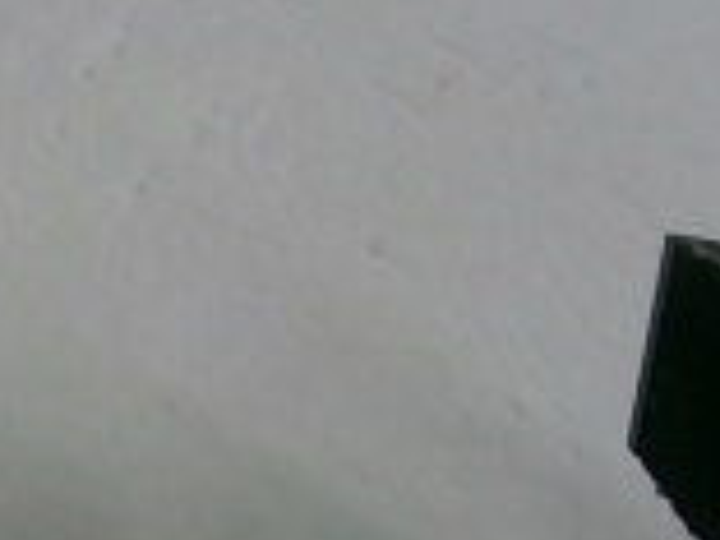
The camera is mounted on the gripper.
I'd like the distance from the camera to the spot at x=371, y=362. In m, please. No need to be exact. 0.14 m
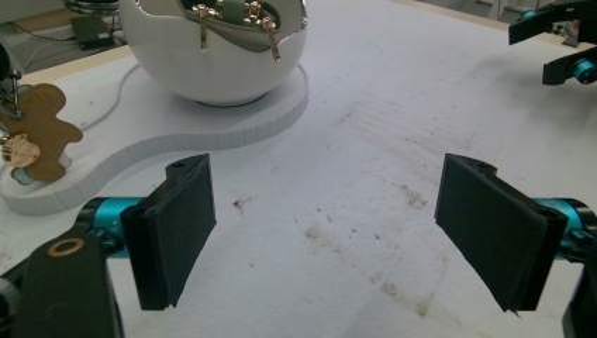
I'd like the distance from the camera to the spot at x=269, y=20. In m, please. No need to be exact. 0.18 m
